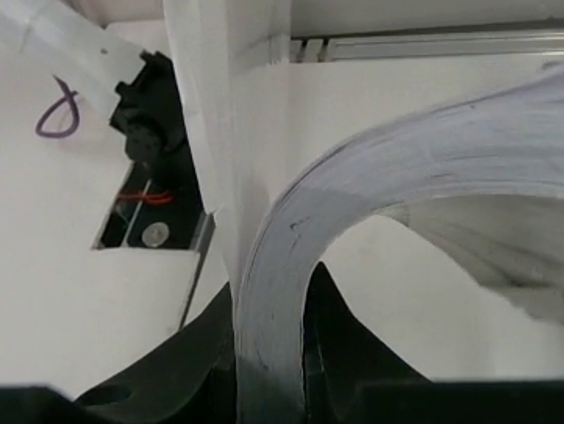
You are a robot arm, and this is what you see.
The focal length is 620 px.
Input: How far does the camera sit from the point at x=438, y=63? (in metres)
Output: about 0.738 metres
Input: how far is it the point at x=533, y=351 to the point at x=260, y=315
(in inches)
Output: about 18.1 inches
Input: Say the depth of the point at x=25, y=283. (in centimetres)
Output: about 66.7 centimetres
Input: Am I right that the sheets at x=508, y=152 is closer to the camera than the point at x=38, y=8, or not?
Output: yes
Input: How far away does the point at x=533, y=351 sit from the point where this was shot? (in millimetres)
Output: about 497 millimetres
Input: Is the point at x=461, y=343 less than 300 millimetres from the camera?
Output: no
